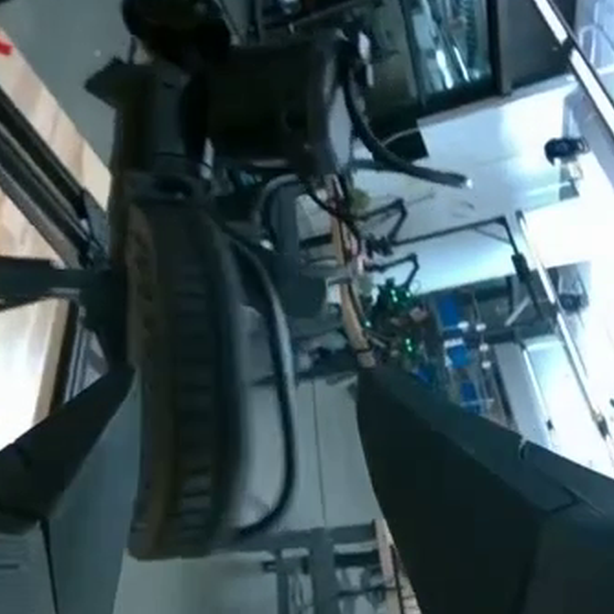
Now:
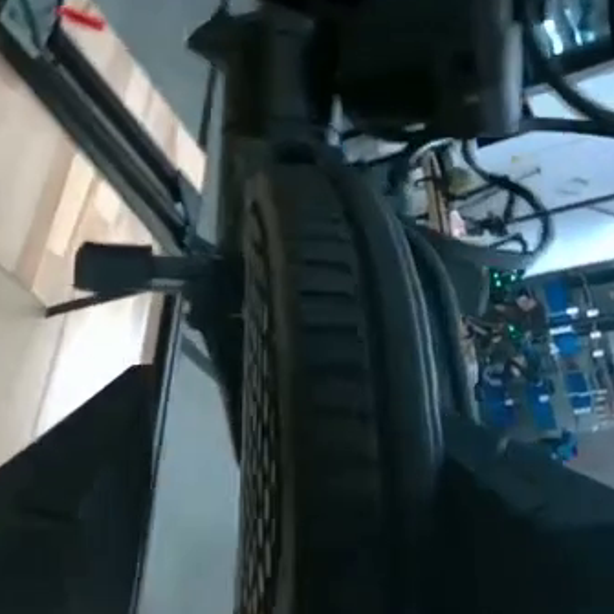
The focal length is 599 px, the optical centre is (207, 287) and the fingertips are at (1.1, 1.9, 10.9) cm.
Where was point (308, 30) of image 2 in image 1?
[185, 83]
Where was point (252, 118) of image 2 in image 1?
[138, 154]
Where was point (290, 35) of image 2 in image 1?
[170, 87]
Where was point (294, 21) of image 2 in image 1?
[174, 75]
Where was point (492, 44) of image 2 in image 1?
[318, 105]
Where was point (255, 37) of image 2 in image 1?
[142, 87]
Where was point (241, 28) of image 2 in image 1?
[130, 79]
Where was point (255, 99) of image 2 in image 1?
[141, 139]
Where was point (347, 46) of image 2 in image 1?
[214, 99]
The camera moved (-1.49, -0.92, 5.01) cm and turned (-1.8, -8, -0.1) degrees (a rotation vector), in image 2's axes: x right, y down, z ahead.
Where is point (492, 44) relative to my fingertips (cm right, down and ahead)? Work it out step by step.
Same point in image 1: (318, 105)
Lens distortion: small
Without the rotation = (318, 105) rotated by (1.8, 8, 0.1) degrees = (409, 77)
Parallax in x = 409 - 492 = -83 px
Pixels from centre = 409 - 207 = 202 px
Depth = (focal length * move right - pixels from centre * move ahead) / parallax = (599 * (-1.49) - 202 * 5.01) / (-83) = (-892.51 - 1012.02) / (-83) = -1904.53 / (-83) = 22.9 cm
Right of the camera: about 11.0 cm
Down from the camera: about -9.4 cm
From the fingertips = (right, down, depth) - fingertips = (11.0, -9.4, 22.9) - (1.1, 1.9, 10.9) = (9.9, -11.3, 12.0) cm
Between the fingers? no
